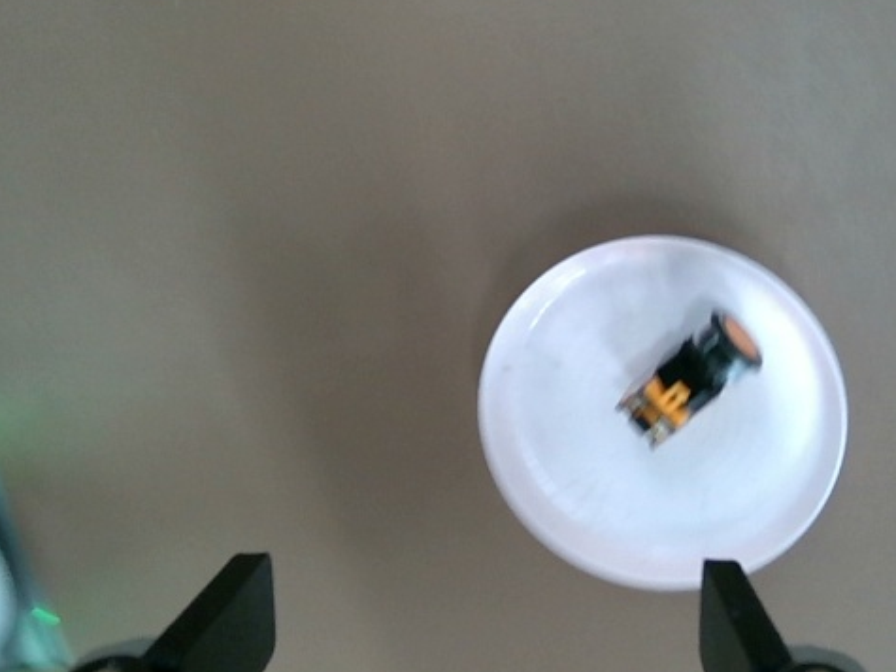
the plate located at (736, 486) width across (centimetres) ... 18.7
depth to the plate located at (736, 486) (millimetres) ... 380
